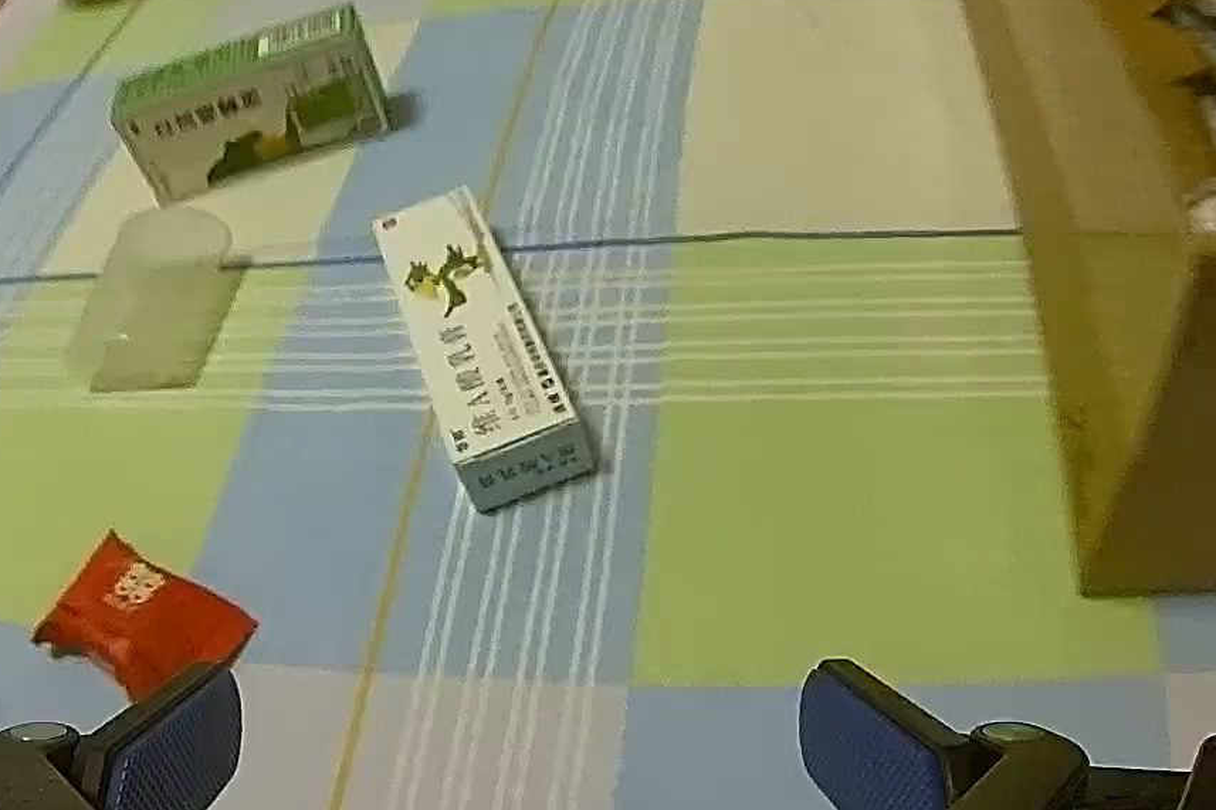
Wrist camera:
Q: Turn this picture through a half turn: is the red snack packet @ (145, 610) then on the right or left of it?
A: Right.
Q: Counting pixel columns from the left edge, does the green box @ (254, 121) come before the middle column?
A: Yes.
